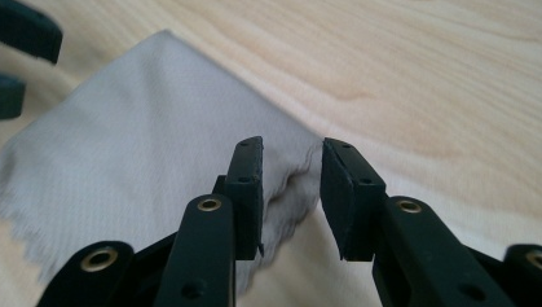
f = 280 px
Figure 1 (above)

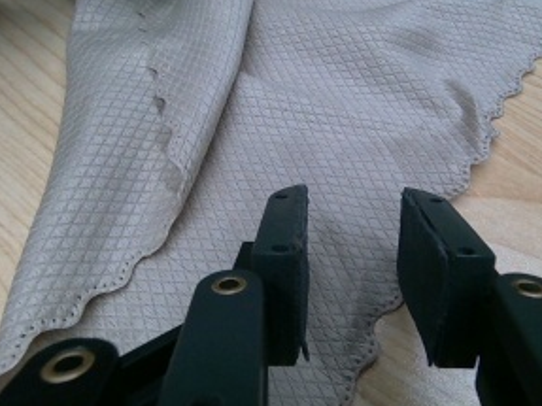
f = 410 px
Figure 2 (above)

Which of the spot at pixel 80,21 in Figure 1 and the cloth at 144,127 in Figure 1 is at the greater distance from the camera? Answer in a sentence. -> Comparing the spot at pixel 80,21 in Figure 1 with the cloth at 144,127 in Figure 1, the object at greater depth is the spot at pixel 80,21 in Figure 1.
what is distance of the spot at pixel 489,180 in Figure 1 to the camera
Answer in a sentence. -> From the lens, the spot at pixel 489,180 in Figure 1 is about 12.5 cm away.
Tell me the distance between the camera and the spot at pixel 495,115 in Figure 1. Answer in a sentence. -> The spot at pixel 495,115 in Figure 1 appears at a camera distance of 14.0 cm.
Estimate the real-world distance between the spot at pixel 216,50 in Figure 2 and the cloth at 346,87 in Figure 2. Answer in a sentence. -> Between the spot at pixel 216,50 in Figure 2 and the cloth at 346,87 in Figure 2, the distance is 4.6 cm.
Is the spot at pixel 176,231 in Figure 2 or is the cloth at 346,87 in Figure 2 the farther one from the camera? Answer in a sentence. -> Comparing the spot at pixel 176,231 in Figure 2 with the cloth at 346,87 in Figure 2, the object at greater depth is the cloth at 346,87 in Figure 2.
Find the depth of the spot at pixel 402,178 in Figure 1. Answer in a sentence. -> Seen from the camera, the spot at pixel 402,178 in Figure 1 lies at a depth of 12.7 cm.
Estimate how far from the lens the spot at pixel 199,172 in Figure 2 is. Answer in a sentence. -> The camera's distance to the spot at pixel 199,172 in Figure 2 comes out to 12.4 cm.
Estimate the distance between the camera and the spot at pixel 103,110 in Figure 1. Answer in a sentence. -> The estimated depth of the spot at pixel 103,110 in Figure 1 from the camera is 13.5 cm.
